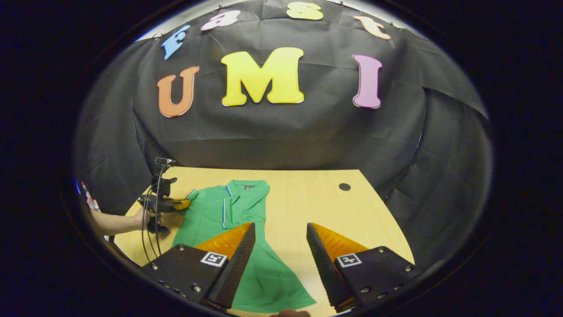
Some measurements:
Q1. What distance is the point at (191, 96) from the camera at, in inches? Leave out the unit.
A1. 19.7

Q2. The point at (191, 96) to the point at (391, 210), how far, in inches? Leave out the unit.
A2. 55.2

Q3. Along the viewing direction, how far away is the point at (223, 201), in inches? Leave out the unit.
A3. 18.1

